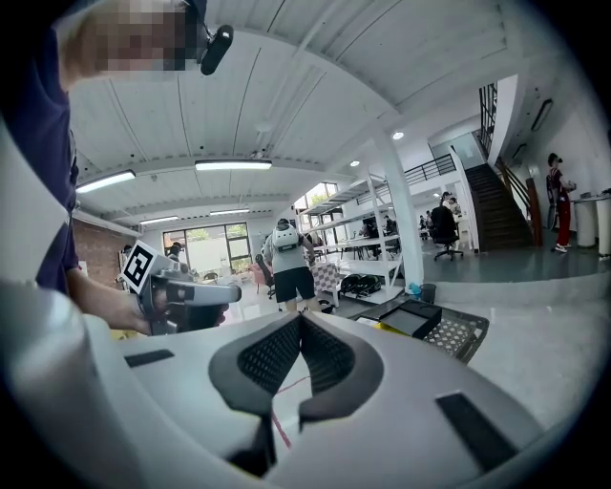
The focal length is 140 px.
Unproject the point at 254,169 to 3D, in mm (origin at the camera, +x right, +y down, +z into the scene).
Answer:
(-1100, -1554, 2829)

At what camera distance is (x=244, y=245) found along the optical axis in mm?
5886

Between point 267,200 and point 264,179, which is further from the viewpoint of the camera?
point 267,200

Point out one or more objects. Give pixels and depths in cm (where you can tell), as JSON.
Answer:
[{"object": "black box", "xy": [412, 318], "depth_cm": 54.0}, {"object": "table", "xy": [463, 335]}]

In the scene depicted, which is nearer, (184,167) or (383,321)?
(383,321)

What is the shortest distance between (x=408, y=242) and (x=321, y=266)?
132.2 centimetres

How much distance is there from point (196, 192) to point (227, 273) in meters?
3.51

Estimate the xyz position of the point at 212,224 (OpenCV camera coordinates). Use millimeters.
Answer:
(-3800, -681, 5288)

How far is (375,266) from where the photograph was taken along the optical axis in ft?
6.69

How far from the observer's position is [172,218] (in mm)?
3729

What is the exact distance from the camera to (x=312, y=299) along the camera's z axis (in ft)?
5.99

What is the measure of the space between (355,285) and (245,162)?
2.64m

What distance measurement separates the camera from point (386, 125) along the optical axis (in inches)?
65.68

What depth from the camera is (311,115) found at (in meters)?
1.64

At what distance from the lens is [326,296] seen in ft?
8.91

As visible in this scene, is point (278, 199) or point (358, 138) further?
point (278, 199)

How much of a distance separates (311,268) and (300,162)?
2241mm

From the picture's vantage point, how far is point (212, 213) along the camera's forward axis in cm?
408.7
